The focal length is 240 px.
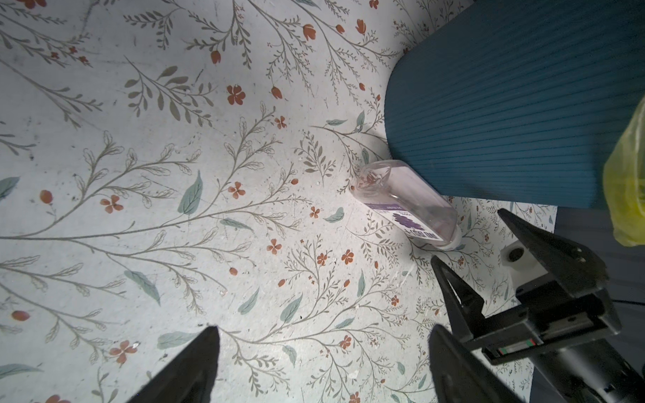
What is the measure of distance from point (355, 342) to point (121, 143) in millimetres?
302

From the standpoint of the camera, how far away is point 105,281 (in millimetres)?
173

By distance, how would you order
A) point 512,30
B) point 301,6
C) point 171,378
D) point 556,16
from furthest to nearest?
point 301,6 → point 512,30 → point 556,16 → point 171,378

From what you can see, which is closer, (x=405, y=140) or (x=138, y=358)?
(x=138, y=358)

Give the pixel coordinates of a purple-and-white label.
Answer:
(412, 227)

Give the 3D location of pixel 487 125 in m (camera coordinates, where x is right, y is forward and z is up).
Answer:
(0.144, 0.207, 0.061)

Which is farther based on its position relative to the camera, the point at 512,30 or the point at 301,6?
the point at 301,6

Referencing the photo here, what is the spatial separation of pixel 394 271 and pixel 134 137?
1.024 feet

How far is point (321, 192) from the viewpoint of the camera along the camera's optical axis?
264mm

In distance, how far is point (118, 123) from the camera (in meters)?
0.175

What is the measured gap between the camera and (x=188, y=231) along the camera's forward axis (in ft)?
0.652

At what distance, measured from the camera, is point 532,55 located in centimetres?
17.1

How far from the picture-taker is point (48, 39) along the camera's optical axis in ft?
0.512

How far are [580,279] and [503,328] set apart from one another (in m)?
0.068

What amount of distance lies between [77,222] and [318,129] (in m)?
0.209

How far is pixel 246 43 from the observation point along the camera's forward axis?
219 millimetres

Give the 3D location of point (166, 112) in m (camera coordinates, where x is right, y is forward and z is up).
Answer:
(-0.123, 0.189, 0.066)

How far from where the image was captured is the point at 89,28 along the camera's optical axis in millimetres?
166
